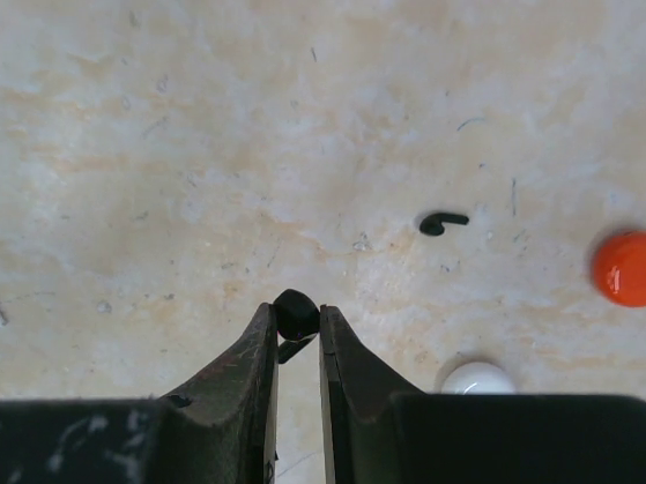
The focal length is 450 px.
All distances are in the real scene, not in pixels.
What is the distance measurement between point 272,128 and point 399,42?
0.09 meters

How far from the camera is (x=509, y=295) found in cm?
30.1

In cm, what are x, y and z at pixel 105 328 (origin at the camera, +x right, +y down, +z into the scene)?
(-14.2, 5.7, 29.2)

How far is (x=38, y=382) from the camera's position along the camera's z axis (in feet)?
0.97

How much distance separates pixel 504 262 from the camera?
297 mm

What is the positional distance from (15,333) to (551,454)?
34.0 cm

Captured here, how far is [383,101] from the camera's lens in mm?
276

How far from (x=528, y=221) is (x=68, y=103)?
11.56 inches

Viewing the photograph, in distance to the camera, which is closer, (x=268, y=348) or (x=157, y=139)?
(x=268, y=348)

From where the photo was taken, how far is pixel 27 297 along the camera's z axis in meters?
0.29

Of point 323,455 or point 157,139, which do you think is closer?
point 157,139

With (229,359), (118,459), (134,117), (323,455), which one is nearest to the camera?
(118,459)

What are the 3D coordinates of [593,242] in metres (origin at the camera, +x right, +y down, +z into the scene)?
(0.178, 0.000, 0.297)

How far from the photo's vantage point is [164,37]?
0.26 meters

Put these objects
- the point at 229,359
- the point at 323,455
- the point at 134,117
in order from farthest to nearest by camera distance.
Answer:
1. the point at 323,455
2. the point at 134,117
3. the point at 229,359

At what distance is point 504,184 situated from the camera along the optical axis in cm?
28.8

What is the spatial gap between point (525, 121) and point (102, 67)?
0.26 meters

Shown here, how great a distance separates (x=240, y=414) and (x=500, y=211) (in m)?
0.26

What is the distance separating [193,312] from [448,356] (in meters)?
0.17

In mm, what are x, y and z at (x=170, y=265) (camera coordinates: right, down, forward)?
(-97, 15, 287)

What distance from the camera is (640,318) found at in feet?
1.01

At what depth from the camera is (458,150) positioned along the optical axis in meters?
0.28

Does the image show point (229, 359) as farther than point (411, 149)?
No
